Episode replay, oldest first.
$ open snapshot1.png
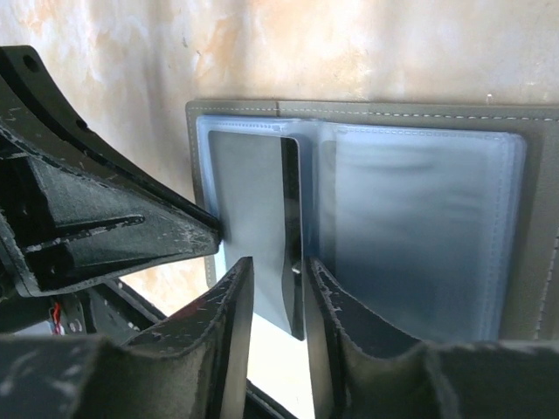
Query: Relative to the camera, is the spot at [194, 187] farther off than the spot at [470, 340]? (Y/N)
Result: Y.
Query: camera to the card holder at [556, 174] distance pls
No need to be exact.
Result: Its depth is about 9 cm.
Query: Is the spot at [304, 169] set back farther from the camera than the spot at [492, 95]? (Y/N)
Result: Y.
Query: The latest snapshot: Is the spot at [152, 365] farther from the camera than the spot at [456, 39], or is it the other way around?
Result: The spot at [456, 39].
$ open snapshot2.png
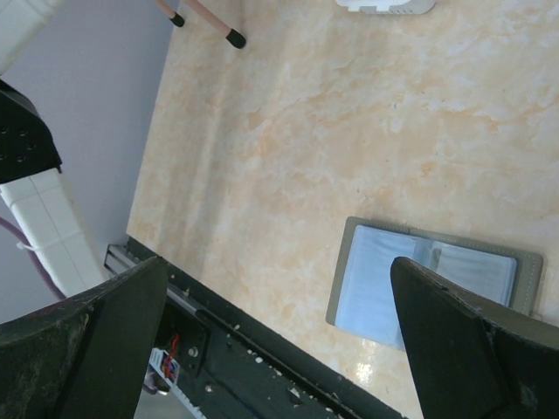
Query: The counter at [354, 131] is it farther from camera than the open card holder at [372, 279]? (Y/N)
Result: Y.
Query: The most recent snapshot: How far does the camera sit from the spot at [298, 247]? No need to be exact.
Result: 42 cm or so.
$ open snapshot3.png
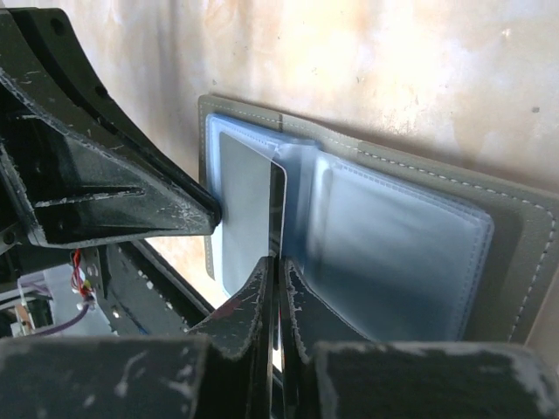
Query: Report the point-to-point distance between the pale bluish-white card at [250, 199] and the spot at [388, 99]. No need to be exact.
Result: The distance is about 7 cm.
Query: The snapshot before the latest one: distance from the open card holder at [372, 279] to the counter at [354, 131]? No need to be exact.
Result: Estimated: 16 cm.
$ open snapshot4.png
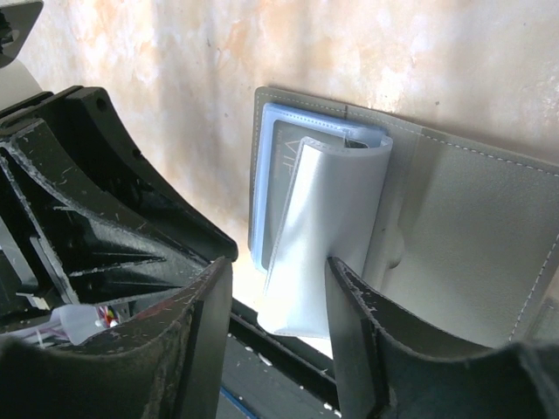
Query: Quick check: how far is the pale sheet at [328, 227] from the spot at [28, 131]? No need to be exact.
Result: My estimate is 13 cm.
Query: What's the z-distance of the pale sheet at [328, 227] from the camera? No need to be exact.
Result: 15 cm from the camera.
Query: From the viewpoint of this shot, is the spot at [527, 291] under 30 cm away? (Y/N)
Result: Y.
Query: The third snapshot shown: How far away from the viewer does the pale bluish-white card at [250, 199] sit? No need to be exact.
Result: Close to 16 cm.
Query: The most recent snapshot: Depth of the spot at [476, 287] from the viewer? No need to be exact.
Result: Roughly 15 cm from the viewpoint.
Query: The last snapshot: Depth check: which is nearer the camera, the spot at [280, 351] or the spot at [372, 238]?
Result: The closer one is the spot at [372, 238].
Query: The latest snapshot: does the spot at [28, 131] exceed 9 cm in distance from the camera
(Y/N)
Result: Y.
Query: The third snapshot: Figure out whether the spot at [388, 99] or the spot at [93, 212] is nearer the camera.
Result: That would be the spot at [388, 99].
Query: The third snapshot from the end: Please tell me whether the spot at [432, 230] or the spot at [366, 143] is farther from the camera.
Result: The spot at [366, 143] is further away.
